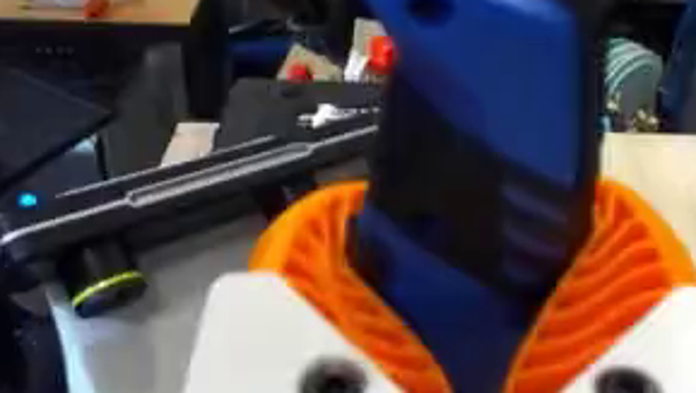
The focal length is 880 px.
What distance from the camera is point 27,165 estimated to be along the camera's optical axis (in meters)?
0.847

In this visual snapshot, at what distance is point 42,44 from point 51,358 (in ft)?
4.048

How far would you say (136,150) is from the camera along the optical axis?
1628 mm

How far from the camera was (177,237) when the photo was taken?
0.249 m

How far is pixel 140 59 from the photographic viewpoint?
1624 mm

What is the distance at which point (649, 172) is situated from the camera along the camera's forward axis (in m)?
0.861

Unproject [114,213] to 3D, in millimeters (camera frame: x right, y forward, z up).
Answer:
(-60, 239, -4)

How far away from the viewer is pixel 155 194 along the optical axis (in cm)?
24.5

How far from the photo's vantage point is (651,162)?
0.880 m

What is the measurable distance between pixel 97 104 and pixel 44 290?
675mm

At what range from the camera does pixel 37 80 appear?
92.0 cm

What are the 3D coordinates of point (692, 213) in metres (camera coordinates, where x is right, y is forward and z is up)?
(0.324, 0.801, -0.017)

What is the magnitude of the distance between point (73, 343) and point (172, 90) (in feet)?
5.287

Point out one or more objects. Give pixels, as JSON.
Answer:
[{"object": "blue handle", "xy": [478, 162]}]
